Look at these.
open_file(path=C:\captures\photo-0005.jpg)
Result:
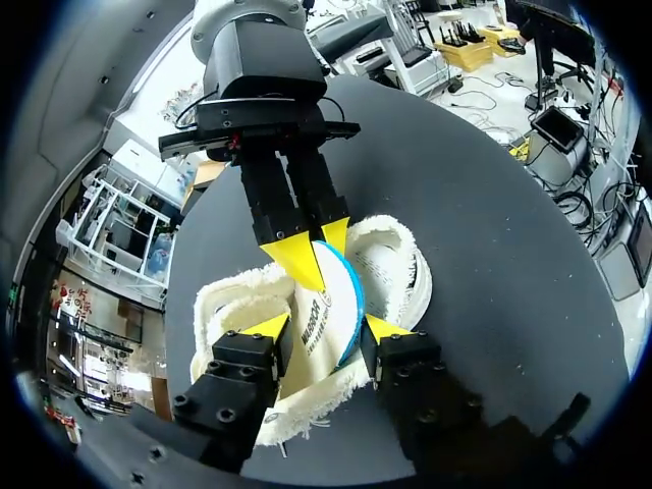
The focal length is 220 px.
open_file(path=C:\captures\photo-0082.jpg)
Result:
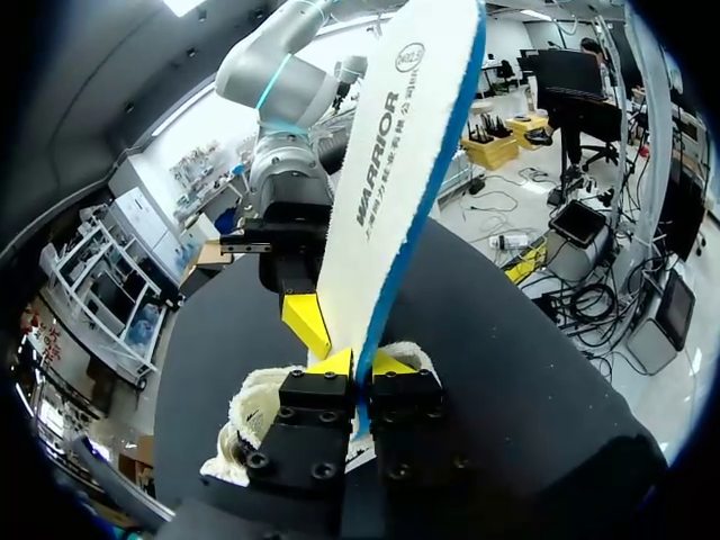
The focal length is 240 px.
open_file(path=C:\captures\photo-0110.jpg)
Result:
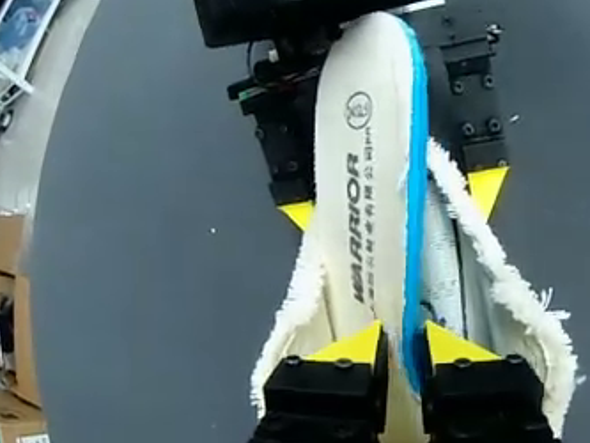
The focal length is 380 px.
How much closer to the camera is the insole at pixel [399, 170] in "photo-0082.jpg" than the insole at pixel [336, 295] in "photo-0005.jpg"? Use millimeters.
38
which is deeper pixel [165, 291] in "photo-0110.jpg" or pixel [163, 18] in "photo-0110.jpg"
pixel [163, 18] in "photo-0110.jpg"
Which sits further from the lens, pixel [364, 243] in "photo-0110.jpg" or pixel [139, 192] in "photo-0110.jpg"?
pixel [139, 192] in "photo-0110.jpg"
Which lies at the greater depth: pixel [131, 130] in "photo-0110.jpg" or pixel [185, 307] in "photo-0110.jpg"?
pixel [131, 130] in "photo-0110.jpg"
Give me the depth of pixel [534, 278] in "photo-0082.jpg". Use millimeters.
883
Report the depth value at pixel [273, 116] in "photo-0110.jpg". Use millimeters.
189
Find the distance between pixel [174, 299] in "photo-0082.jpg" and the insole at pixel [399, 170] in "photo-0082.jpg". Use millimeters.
3753
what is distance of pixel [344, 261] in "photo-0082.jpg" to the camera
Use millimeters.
109
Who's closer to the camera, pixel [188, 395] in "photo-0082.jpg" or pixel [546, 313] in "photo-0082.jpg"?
pixel [188, 395] in "photo-0082.jpg"
